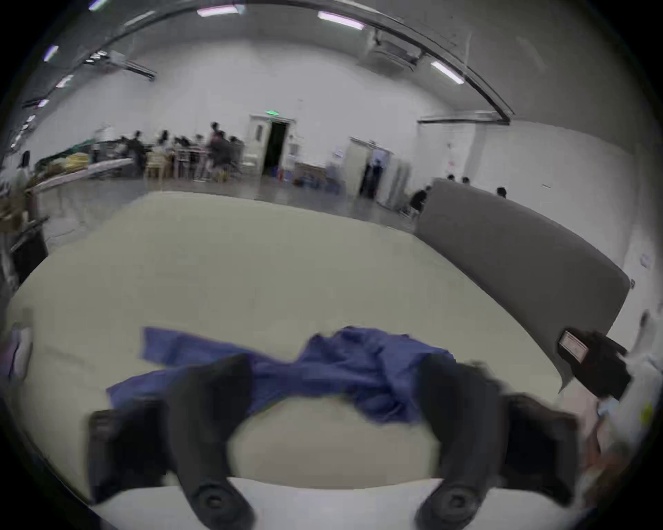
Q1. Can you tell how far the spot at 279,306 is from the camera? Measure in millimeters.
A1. 424 millimetres

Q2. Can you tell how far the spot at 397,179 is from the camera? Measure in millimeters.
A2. 6331 millimetres

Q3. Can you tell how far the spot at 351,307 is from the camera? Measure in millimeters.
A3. 491 millimetres

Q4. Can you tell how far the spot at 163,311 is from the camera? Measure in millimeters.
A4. 295 millimetres

